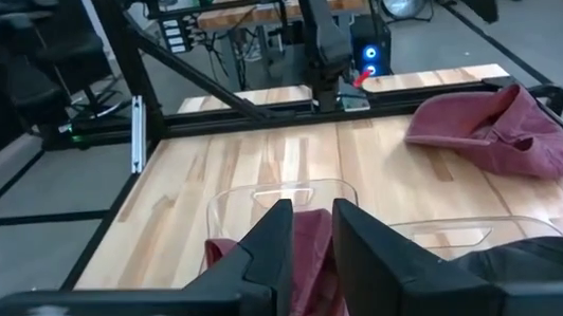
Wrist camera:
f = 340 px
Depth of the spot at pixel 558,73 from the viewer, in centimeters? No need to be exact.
Approximately 240 cm.
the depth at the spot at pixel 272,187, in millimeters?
About 566 mm from the camera.
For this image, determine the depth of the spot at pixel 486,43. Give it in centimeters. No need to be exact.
Maybe 296 cm.
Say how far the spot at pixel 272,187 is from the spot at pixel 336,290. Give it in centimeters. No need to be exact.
About 28 cm, straight-line.
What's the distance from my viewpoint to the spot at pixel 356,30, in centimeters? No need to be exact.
Looks like 220 cm.
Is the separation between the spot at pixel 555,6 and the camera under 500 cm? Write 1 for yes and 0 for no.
1
